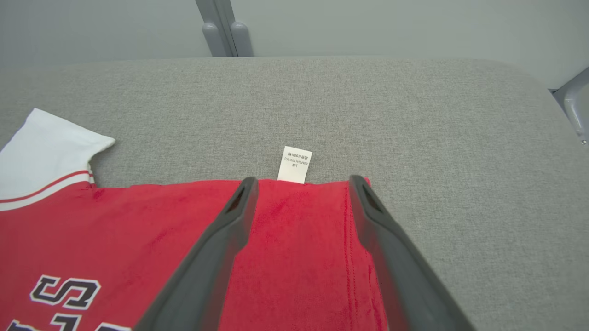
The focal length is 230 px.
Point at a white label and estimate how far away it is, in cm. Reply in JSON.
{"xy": [295, 164], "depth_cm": 21.3}
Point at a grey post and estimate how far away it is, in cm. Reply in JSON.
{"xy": [225, 31], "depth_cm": 53.9}
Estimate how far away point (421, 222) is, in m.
0.21
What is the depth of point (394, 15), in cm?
48.8
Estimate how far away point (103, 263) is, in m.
0.19
